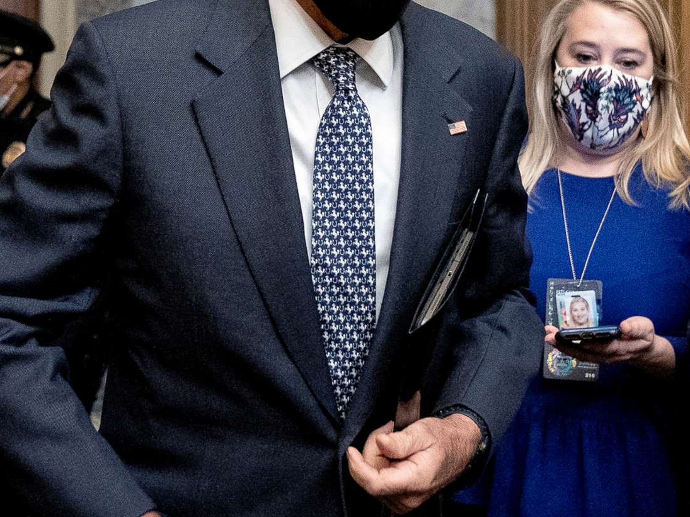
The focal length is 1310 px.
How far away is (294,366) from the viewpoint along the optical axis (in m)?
1.46

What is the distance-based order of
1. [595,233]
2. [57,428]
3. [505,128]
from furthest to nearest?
[595,233]
[505,128]
[57,428]

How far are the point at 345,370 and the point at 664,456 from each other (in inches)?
35.2

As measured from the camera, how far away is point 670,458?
2202 mm

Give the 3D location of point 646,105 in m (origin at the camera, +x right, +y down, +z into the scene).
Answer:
(0.54, -0.27, 2.31)

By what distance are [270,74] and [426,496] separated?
0.51m

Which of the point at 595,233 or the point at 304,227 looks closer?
the point at 304,227

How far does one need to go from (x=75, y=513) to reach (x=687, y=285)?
1.29 meters

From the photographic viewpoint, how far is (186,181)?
145cm

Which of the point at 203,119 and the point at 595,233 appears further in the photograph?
the point at 595,233

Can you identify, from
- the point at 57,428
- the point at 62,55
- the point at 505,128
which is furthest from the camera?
the point at 62,55

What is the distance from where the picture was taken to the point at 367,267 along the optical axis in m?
1.51

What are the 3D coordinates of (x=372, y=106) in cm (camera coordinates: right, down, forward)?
(3, -19, 159)

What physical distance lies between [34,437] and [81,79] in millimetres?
389

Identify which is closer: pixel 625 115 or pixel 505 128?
pixel 505 128

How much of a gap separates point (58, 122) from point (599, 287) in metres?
1.06

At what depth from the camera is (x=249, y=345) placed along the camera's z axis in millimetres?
1441

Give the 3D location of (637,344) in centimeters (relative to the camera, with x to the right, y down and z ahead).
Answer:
(46, 14, 206)

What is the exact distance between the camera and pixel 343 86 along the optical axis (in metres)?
1.56

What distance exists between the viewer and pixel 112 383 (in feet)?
5.26

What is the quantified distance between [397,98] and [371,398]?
0.37 metres

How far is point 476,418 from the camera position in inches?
58.5

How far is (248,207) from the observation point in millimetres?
1460
